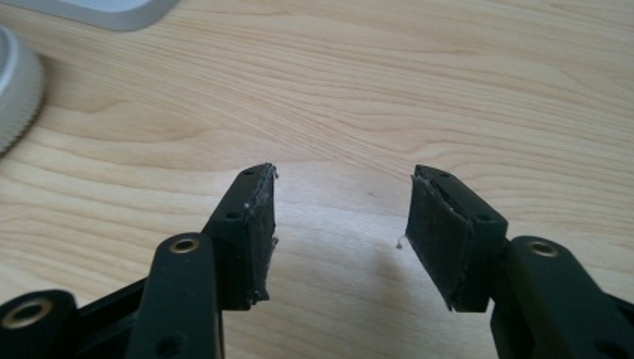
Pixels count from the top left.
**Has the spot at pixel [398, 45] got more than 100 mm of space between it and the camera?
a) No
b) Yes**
b

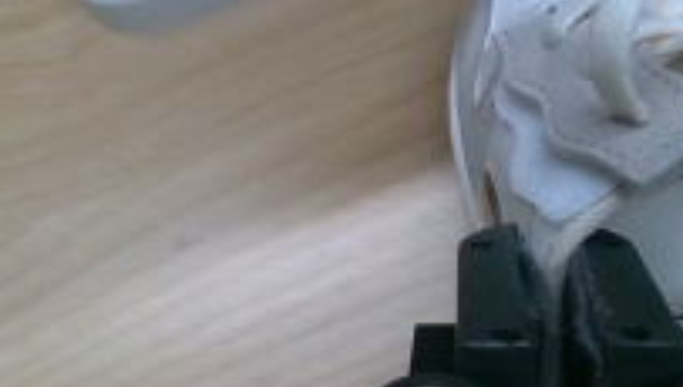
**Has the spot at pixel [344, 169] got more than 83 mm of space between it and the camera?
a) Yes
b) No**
a

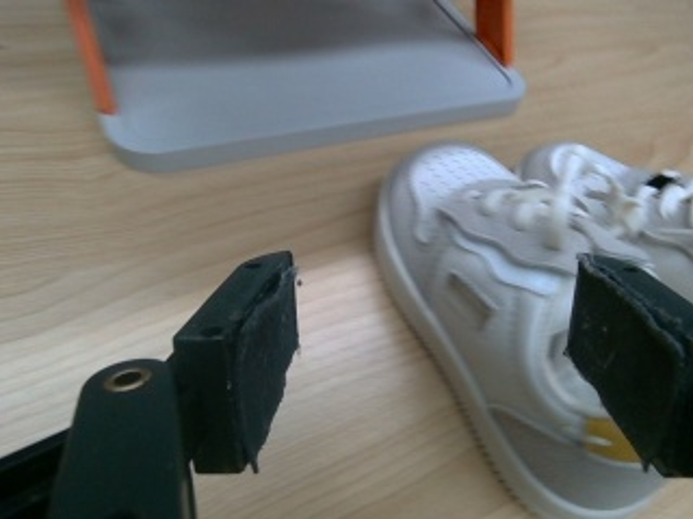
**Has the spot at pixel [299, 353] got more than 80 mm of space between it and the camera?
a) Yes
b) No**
a

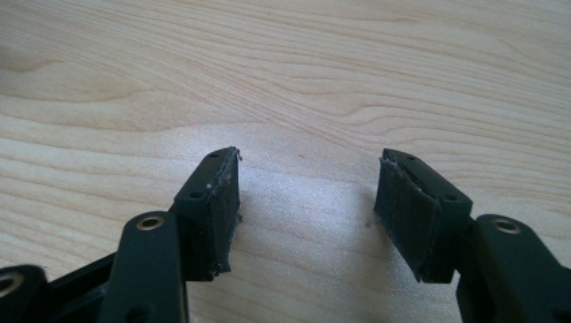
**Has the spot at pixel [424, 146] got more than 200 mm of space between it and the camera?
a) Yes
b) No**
b

